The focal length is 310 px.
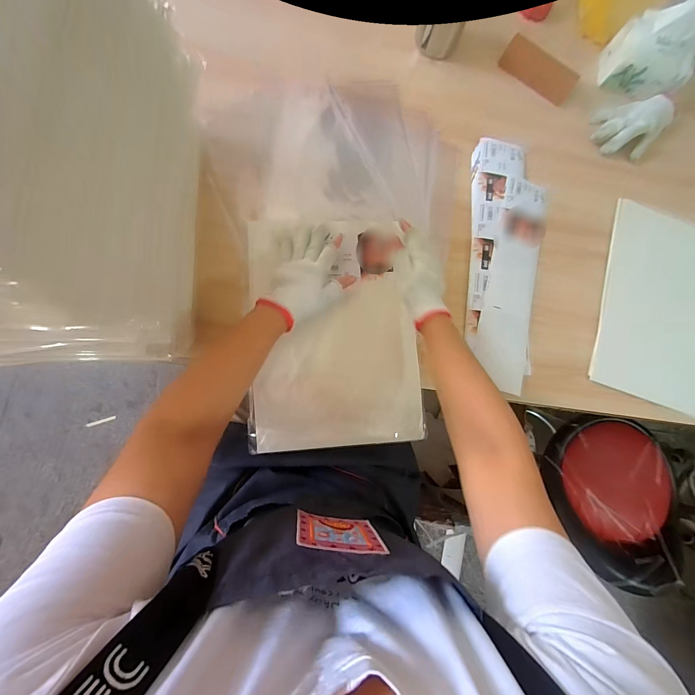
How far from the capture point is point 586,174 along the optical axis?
60.5 cm

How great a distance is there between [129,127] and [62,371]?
1292mm

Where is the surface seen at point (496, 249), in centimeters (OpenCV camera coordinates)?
(25.8, -16.9, 54.0)

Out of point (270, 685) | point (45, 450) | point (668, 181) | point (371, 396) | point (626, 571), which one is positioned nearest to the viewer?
point (270, 685)

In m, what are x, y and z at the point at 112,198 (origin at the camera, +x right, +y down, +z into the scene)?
(-0.208, -0.132, 0.277)

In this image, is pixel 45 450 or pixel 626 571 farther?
pixel 45 450

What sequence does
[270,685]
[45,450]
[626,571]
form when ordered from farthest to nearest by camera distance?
[45,450]
[626,571]
[270,685]

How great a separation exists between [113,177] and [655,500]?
122.2cm

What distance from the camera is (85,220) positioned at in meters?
0.250

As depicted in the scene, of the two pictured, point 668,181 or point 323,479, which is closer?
point 323,479

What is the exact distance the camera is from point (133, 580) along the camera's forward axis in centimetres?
19.2

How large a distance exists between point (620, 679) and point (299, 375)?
41.1 cm

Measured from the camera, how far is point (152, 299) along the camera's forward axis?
33.4 centimetres

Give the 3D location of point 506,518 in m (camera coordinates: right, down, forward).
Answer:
(0.149, 0.160, 0.292)

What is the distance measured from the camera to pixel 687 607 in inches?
49.85

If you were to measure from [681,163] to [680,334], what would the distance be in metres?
0.496

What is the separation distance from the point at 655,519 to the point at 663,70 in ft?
3.179

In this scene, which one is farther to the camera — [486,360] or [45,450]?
[45,450]

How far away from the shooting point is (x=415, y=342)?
510 mm

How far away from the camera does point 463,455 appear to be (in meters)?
0.361

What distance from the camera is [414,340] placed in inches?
19.79

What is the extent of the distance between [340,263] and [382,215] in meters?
0.121

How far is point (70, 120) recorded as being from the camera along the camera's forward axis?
0.761 ft
